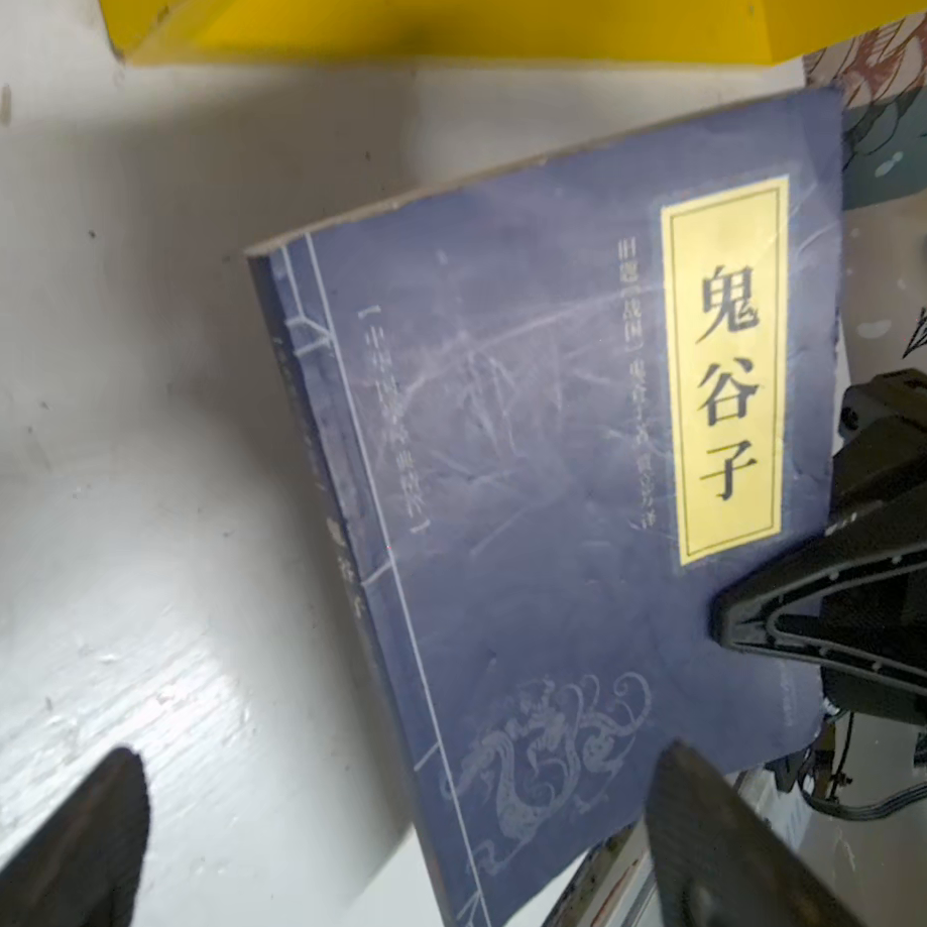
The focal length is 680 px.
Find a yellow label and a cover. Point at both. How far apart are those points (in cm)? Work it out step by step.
Yellow label: at (725, 235), depth ≈ 15.2 cm
Cover: at (557, 336), depth ≈ 15.1 cm
Offset in the image plane ≈ 4.3 cm
Depth offset = 15.2 − 15.1 = 0.1 cm
Distance = √(offset in the image plane² + depth offset²) = √(4.3² + 0.1²) = 4.3 cm
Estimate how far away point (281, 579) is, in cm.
18.8
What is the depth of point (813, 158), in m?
0.151
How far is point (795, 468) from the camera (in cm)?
17.9
